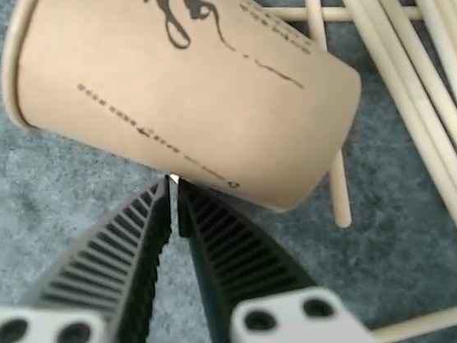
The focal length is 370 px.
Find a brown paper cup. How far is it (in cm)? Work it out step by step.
Position in the image: (186, 79)
Edges: (14, 9), (352, 119)
Size in pixels = √((352 - 14)² + (119 - 9)²) = 355 px
Actual size ≈ 9.3 cm
Distance = focal length · actual size / size in pixels = 370 · 9.3 / 355 = 9.7 cm
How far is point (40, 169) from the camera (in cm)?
15.2
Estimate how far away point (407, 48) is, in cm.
13.5
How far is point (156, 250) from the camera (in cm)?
11.0
